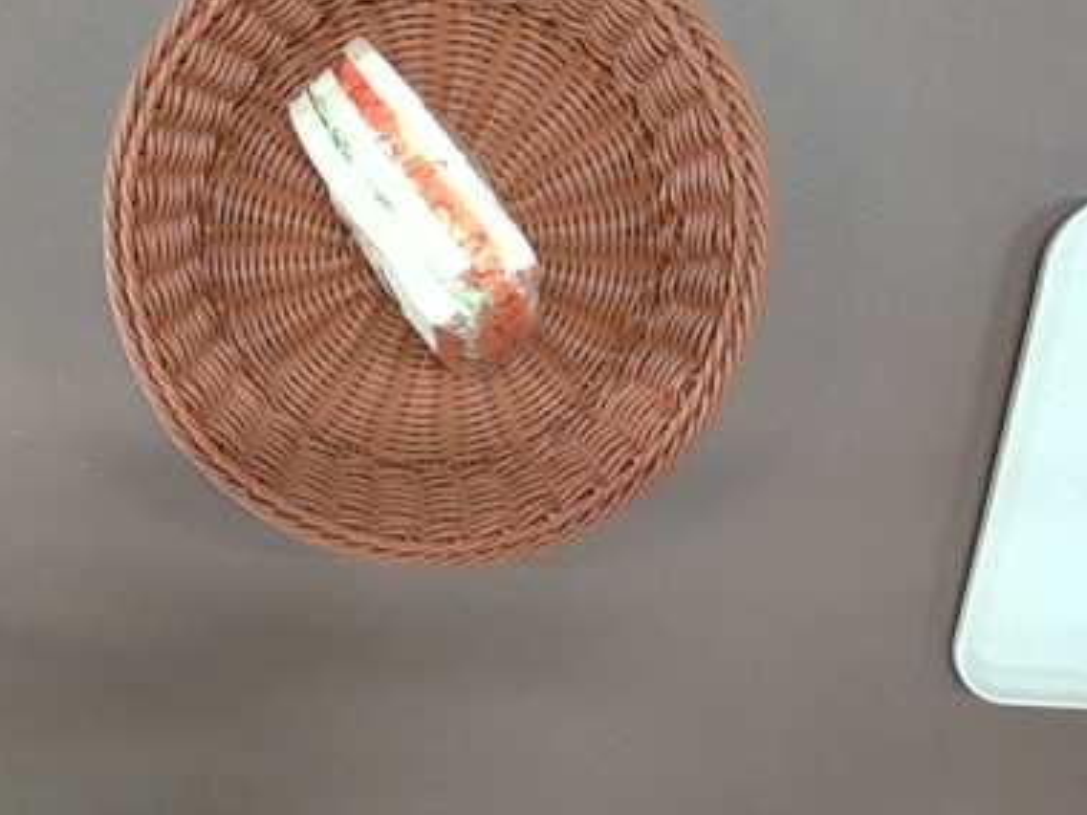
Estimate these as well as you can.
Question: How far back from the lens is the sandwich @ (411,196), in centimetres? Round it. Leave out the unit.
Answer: 44

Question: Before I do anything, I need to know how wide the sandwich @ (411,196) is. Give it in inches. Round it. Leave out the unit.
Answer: 2

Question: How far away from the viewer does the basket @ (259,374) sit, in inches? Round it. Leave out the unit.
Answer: 22

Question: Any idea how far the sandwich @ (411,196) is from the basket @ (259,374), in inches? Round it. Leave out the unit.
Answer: 6

